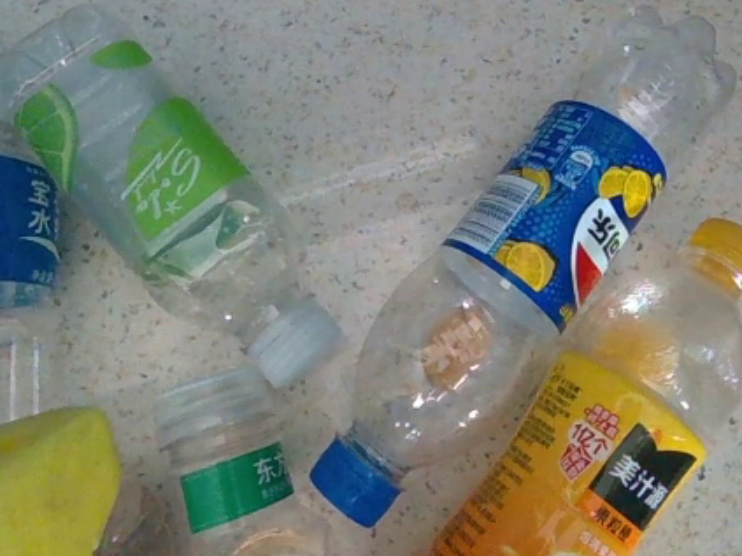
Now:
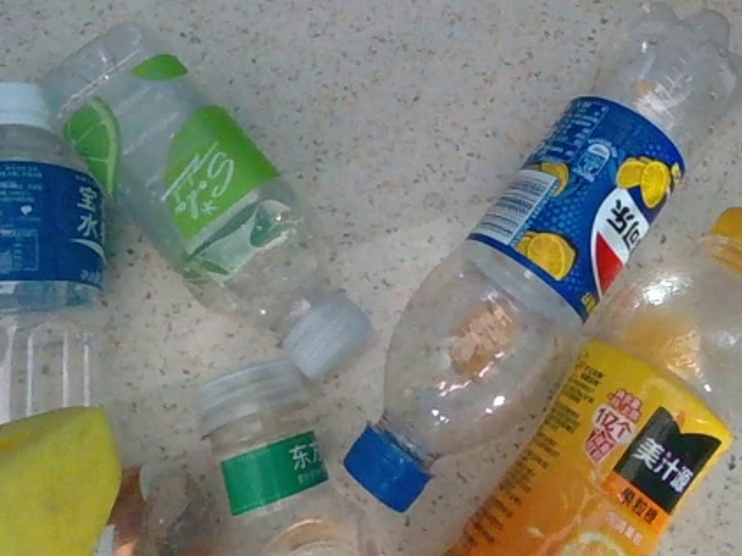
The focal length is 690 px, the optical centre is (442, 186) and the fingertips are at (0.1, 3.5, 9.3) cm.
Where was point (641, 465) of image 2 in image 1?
[616, 483]
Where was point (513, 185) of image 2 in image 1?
[491, 190]
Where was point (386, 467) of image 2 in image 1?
[355, 481]
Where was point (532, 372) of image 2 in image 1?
[506, 383]
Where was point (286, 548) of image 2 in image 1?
out of view
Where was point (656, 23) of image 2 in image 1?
[642, 28]
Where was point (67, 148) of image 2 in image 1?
[18, 137]
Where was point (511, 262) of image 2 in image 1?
[488, 270]
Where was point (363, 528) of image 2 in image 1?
[329, 543]
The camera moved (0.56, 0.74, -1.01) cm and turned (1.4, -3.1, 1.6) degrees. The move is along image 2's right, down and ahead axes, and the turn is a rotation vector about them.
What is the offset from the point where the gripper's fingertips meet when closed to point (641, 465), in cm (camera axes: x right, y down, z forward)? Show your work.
In image 1: (616, 483)
Lens distortion: small
Without the rotation = (616, 483) rotated by (-1.4, 3.1, -1.6) degrees = (667, 502)
Shift in y = 502 - 465 = 37 px
Pixels from centre = 502 - 186 = 316 px
Depth = (focal length * move down - pixels from centre * move ahead) / shift = (690 * 0.74 - 316 * (-1.01)) / 37 = (510.6 - (-319.16)) / 37 = 829.76 / 37 = 22.4 cm
Right of the camera = (x - centre x) * depth / focal length = (641 - 442) * 22.4 / 690 = 6.5 cm
Down from the camera = (y - centre y) * depth / focal length = (465 - 186) * 22.4 / 690 = 9.1 cm
Offset = (right, down, depth) - fingertips = (6.5, 9.1, 22.4) - (0.1, 3.5, 9.3) = (6.4, 5.6, 13.1) cm
Would the fingertips close on that exact spot? no
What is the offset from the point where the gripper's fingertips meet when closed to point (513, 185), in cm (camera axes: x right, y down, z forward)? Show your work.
In image 1: (491, 190)
Lens distortion: small
Without the rotation = (491, 190) rotated by (-1.4, 3.1, -1.6) degrees = (529, 205)
Shift in y = 205 - 185 = 20 px
Pixels from centre = 205 - 186 = 19 px
Depth = (focal length * move down - pixels from centre * move ahead) / shift = (690 * 0.74 - 19 * (-1.01)) / 20 = (510.6 - (-19.19)) / 20 = 529.79 / 20 = 26.5 cm
Right of the camera = (x - centre x) * depth / focal length = (513 - 442) * 26.5 / 690 = 2.7 cm
Down from the camera = (y - centre y) * depth / focal length = (185 - 186) * 26.5 / 690 = 0.0 cm
Offset = (right, down, depth) - fingertips = (2.7, 0.0, 26.5) - (0.1, 3.5, 9.3) = (2.6, -3.5, 17.2) cm
Would the fingertips close on that exact spot? no
